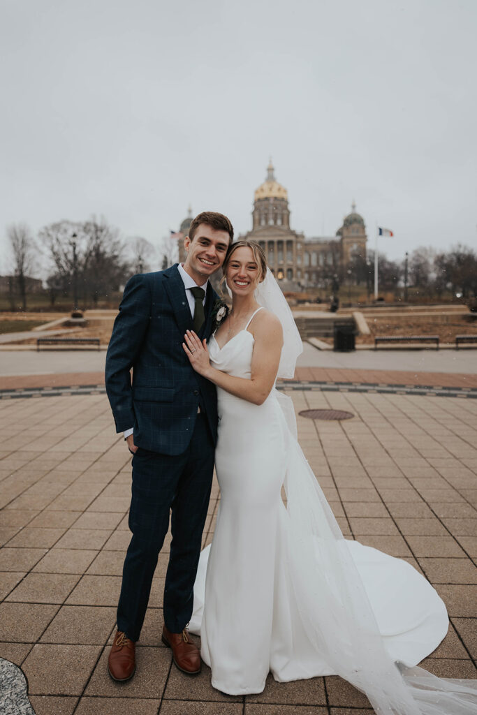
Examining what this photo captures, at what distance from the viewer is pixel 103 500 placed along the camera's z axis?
16.6 ft

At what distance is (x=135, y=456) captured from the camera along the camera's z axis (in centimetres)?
267

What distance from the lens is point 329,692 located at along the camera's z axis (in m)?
2.55

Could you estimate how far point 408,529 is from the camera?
172 inches

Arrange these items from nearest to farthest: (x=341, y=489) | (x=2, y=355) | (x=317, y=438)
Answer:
(x=341, y=489), (x=317, y=438), (x=2, y=355)

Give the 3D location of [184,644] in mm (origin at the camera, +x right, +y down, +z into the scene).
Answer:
(-295, 1558, 2783)

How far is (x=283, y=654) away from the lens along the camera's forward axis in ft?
8.89

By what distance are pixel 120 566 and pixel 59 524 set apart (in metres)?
1.02

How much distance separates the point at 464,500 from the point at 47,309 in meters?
47.4

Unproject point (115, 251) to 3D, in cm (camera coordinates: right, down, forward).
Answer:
(-1710, -1482, 7144)

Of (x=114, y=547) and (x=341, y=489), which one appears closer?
(x=114, y=547)

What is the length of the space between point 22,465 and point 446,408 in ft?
23.5

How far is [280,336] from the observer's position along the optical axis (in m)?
2.70

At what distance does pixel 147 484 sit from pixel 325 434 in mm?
5258

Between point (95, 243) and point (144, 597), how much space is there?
69916 millimetres

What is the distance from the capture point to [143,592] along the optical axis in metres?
2.72

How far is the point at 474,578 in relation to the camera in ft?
11.7

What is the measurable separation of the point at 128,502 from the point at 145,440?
8.77ft

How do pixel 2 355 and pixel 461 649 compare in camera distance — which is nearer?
pixel 461 649

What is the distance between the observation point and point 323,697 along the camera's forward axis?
2.50 m

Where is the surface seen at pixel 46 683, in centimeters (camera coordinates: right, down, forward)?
(-96, 163, 257)

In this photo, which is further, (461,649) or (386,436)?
(386,436)

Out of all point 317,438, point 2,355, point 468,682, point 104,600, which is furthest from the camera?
point 2,355
